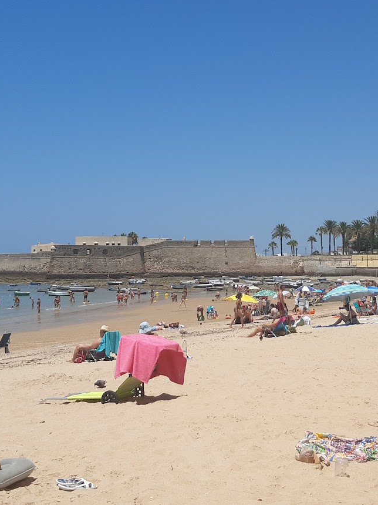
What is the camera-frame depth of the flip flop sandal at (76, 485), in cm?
484.0
